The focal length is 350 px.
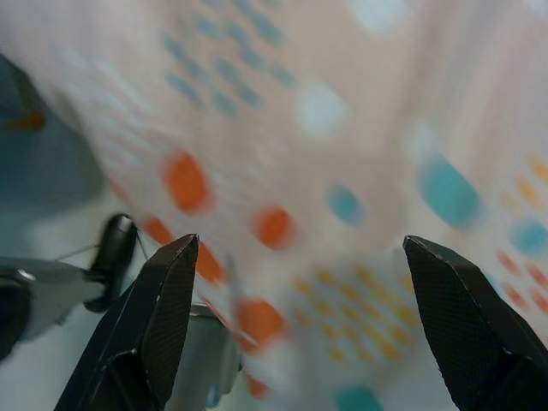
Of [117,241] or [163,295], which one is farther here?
[117,241]

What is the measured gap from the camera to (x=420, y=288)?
0.340 feet

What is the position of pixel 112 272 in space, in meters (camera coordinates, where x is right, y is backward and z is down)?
(-0.307, -0.656, 0.136)

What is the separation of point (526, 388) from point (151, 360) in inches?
3.13

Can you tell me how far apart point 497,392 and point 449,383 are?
1.7 cm

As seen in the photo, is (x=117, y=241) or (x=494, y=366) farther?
(x=117, y=241)

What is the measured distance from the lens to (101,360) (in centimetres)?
6.5

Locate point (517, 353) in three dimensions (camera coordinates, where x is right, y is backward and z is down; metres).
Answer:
(0.047, -0.067, 0.029)

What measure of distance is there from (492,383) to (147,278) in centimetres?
8.0

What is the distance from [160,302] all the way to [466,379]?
0.073m

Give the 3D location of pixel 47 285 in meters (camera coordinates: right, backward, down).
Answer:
(-0.288, -0.439, 0.108)

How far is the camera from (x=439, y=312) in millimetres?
93

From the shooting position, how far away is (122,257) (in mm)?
672

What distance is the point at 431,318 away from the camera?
0.097 meters

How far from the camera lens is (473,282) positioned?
82 mm

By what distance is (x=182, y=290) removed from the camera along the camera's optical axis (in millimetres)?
93

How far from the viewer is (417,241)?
11.0 centimetres

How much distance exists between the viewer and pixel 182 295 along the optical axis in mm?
93

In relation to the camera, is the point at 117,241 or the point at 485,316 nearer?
the point at 485,316

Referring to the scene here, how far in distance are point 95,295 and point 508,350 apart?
0.651 meters
